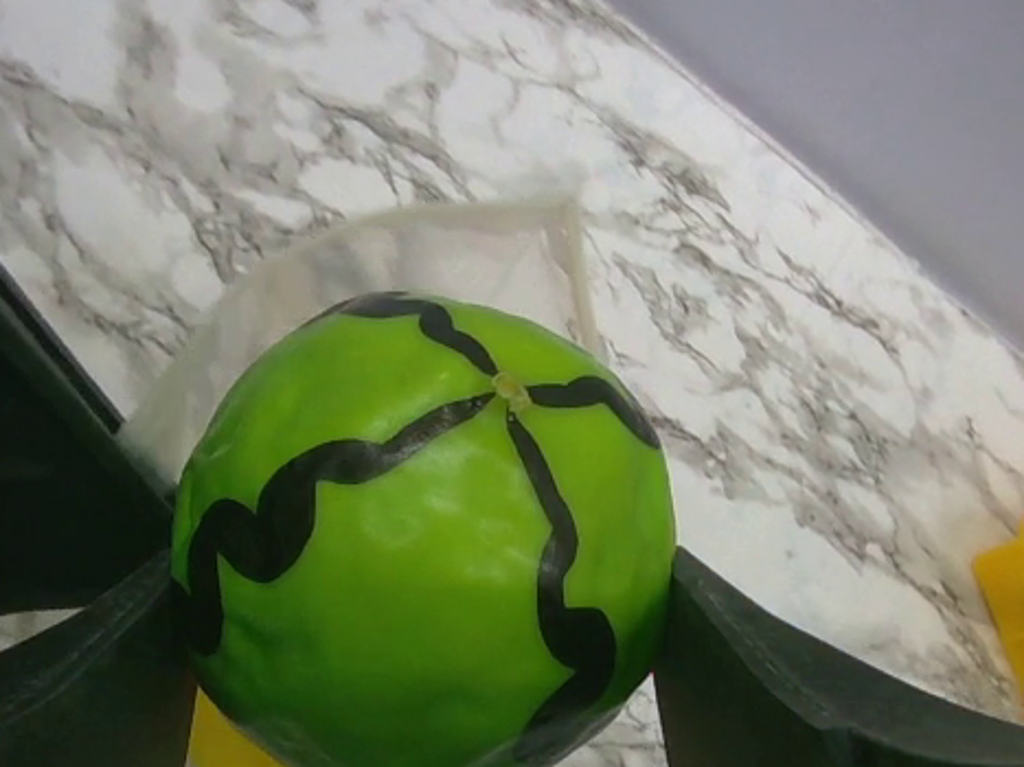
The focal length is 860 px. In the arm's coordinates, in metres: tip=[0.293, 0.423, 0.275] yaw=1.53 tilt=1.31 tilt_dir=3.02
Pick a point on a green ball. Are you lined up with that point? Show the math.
Green ball: pixel (422, 559)
Where the gripper would land, going straight down: (433, 567)
Gap right in the image ≈ -0.011 m
Gap up in the image ≈ -0.013 m
Image right, in the arm's axes = (cos(yaw), sin(yaw)) = (cos(1.53), sin(1.53)) = (0.041, 0.999)
Image up, in the arm's axes = (-sin(yaw), cos(yaw)) = (-0.999, 0.041)
Move = gap right × image right + gap up × image up = -0.011 × (0.041, 0.999) + (-0.013) × (-0.999, 0.041) = (0.013, -0.012) m
New position = tip + move = (0.293, 0.423) + (0.013, -0.012) = (0.306, 0.411) m
Length of the move = √(0.013² + (-0.012)²) = 0.018 m
Lined up (within 0.02 m)? 0.018 < 0.02, so yes
